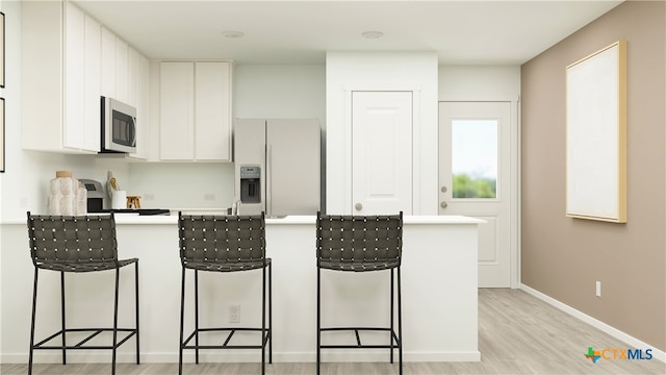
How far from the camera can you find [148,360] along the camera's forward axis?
321cm

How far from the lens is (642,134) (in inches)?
136

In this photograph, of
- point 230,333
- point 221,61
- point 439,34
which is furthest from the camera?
point 221,61

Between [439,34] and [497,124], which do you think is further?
[497,124]

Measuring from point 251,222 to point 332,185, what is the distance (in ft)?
7.55

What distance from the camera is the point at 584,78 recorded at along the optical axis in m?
4.15

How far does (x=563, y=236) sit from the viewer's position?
4.66 meters

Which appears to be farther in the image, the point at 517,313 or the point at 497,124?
the point at 497,124

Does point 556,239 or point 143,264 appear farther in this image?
point 556,239

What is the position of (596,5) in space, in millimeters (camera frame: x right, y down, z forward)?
(2038, -1403, 3770)

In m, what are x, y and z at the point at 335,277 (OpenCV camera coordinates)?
(0.02, 0.60, 3.23)

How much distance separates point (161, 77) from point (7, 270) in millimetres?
2749

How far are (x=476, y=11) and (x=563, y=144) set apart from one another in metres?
1.61

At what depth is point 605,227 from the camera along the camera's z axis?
155 inches

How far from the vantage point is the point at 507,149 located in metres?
5.71

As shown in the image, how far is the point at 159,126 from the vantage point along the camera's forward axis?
5.36 metres

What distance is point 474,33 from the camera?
4.44 metres

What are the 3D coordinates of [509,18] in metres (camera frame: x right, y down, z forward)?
(1.46, -1.40, 4.03)

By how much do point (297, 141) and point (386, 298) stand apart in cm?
227

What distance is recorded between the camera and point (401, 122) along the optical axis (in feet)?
16.4

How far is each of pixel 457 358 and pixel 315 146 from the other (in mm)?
2567

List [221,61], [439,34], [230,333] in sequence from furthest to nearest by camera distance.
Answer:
[221,61]
[439,34]
[230,333]

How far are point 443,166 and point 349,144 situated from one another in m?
1.34
